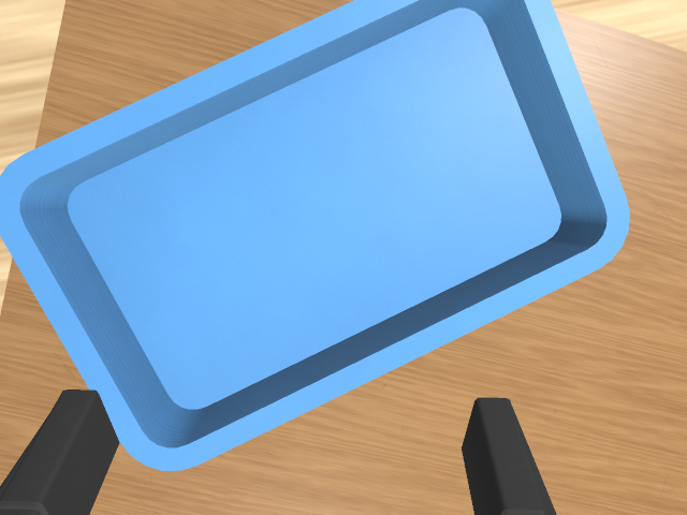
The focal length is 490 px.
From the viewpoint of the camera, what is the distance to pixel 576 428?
0.209 metres

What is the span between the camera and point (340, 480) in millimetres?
204

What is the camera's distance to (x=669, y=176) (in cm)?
20.0

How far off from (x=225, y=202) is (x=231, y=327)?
4.8 centimetres

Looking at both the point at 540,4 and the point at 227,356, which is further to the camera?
the point at 227,356

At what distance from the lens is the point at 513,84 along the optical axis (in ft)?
0.608

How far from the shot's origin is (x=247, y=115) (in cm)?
18.2

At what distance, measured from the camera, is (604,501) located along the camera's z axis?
0.214 meters

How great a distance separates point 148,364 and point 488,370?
135mm

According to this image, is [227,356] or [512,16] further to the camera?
[227,356]

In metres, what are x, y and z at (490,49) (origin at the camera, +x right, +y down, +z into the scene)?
(0.055, -0.078, 0.186)

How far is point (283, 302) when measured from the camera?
19.1 centimetres

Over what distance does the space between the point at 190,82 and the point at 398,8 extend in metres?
0.068

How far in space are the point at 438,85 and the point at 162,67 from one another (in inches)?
4.02

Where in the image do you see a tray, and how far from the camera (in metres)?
(312, 216), 0.188 metres

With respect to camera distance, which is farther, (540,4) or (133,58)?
(133,58)

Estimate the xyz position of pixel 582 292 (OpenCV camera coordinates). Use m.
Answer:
(0.098, 0.014, 0.203)

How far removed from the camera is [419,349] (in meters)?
0.166
